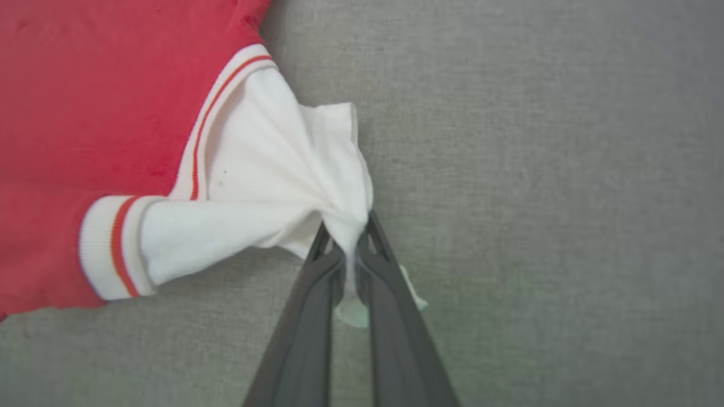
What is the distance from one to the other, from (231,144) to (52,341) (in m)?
0.133

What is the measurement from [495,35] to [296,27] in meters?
0.115

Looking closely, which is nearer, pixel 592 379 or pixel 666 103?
pixel 592 379

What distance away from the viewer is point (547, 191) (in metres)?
0.145

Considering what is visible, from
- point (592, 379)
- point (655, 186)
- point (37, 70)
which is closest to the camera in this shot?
point (592, 379)

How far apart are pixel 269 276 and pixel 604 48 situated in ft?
0.717

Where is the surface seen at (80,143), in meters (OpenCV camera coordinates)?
(-0.160, -0.034, 0.158)

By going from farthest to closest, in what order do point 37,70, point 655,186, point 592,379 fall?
point 37,70 → point 655,186 → point 592,379

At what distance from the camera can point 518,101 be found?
0.521 feet

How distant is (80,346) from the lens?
13.5 cm

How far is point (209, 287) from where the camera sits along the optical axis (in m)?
0.139

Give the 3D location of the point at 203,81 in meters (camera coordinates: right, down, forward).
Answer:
(-0.090, -0.070, 0.166)

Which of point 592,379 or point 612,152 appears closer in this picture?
point 592,379

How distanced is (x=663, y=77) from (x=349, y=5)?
18.1 cm

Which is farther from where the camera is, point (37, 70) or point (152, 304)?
point (37, 70)

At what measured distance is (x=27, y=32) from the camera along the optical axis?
0.180m

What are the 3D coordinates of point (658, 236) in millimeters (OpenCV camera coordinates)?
(135, 15, 138)

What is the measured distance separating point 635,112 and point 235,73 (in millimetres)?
203

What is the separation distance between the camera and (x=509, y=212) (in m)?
0.143

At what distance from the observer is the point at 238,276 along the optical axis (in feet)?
0.457

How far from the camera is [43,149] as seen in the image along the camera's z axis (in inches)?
6.21

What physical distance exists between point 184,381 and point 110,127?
5.60 inches

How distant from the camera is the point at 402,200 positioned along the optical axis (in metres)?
0.146
